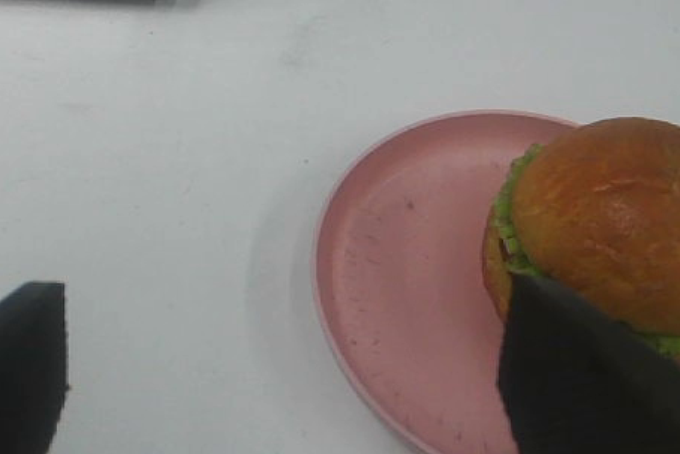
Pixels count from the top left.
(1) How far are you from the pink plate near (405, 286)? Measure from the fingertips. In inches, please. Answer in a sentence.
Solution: The pink plate near (405, 286) lies roughly 11.1 inches from the fingertips.
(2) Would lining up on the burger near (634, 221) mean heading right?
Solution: yes
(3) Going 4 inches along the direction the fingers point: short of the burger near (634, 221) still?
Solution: yes
